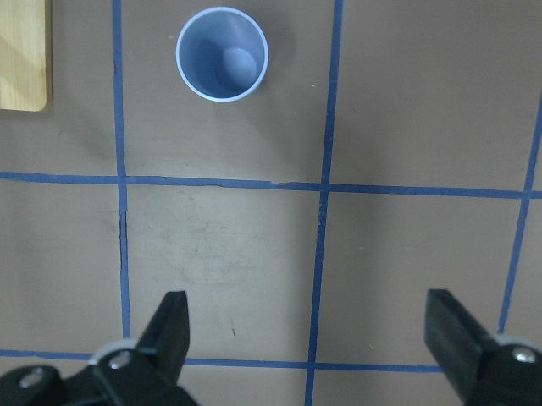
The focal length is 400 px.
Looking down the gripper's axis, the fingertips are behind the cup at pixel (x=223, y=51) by 31cm.
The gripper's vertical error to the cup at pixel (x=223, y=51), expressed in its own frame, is 14cm up.
